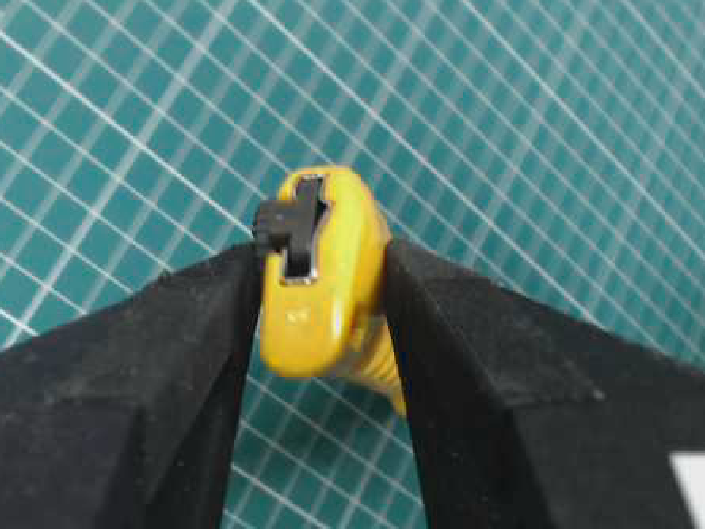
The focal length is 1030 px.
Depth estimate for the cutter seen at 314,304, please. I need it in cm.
Approx. 13.7 cm

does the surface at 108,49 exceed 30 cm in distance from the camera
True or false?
False

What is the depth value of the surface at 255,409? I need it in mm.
Approx. 241 mm

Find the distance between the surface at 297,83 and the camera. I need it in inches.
Approx. 9.6 in

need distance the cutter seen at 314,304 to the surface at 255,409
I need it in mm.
Approx. 109 mm

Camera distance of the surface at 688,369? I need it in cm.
Approx. 10.1 cm

